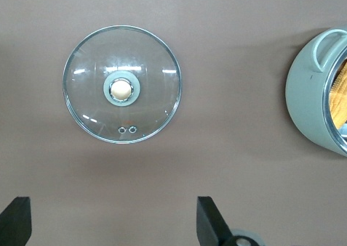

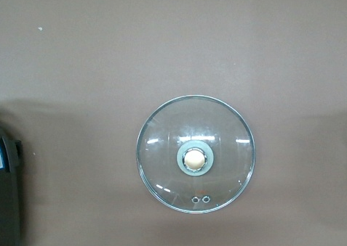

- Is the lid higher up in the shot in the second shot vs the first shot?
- no
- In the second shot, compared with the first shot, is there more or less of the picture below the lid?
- less
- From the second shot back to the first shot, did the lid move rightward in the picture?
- no
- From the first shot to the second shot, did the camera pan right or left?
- left
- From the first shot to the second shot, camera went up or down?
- up
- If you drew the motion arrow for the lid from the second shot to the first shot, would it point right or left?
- left
